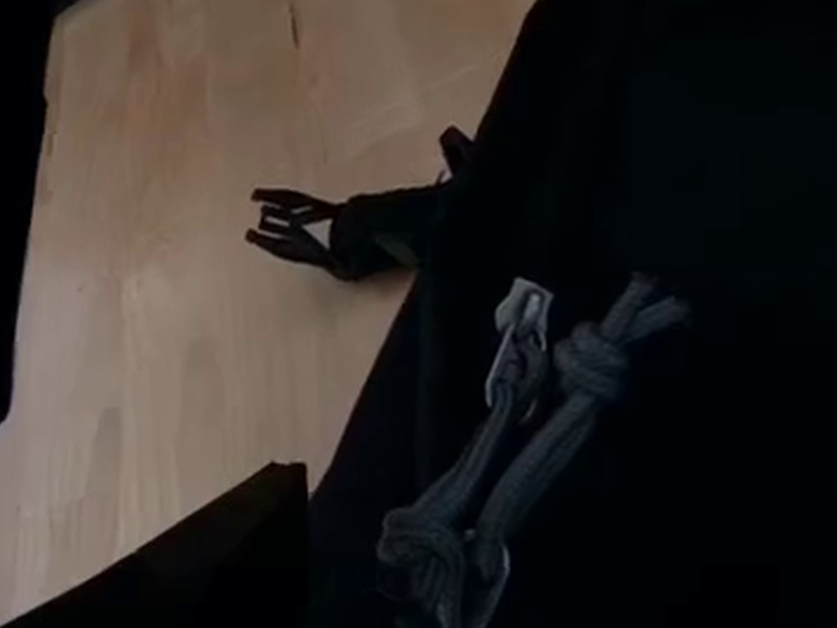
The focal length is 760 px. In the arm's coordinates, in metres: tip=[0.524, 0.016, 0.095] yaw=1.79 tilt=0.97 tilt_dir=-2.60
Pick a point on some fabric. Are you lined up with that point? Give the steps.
Fabric: pixel (817, 123)
Going straight down, the gripper lands at: (602, 612)
Error right in the image ≈ 0.068 m
Error up in the image ≈ 0.092 m
Image right, in the arm's axes = (cos(yaw), sin(yaw)) = (cos(1.79), sin(1.79)) = (-0.217, 0.976)
Image up, in the arm's axes = (-sin(yaw), cos(yaw)) = (-0.976, -0.217)
Move = error right · image right + error up · image up = 0.068 · (-0.217, 0.976) + 0.092 · (-0.976, -0.217) = (-0.105, 0.046) m
Target = tip + move = (0.524, 0.016) + (-0.105, 0.046) = (0.419, 0.062) m
Length of the move = √((-0.105)² + 0.046²) = 0.115 m
Lined up (within 0.02 m)? 0.115 ≥ 0.02, so no
